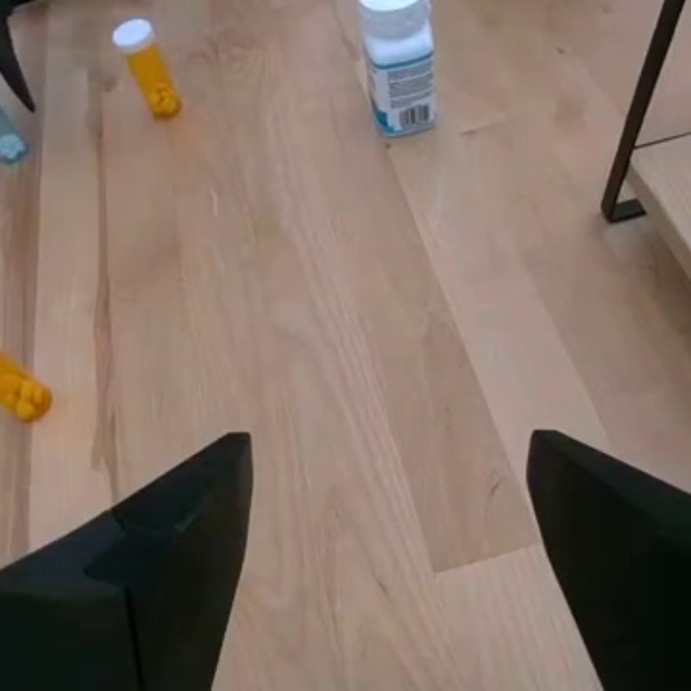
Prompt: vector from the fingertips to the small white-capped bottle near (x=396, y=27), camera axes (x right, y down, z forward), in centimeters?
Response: (2.6, -19.5, 23.0)

